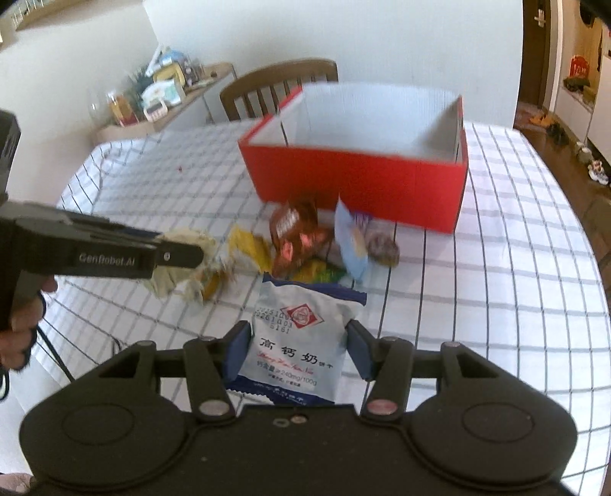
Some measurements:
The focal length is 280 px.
<question>Is the distance from the camera to the surface at (x=536, y=221) smaller than the distance from the camera to the surface at (x=164, y=188)? Answer yes or no.</question>
<answer>Yes.</answer>
<question>Depth estimate for the surface at (x=56, y=249), please. (in mm) No need to be exact.</question>
<answer>93 millimeters.</answer>
<question>Which is farther away in this picture, the surface at (x=429, y=370) or the surface at (x=333, y=365)?</question>
<answer>The surface at (x=333, y=365).</answer>
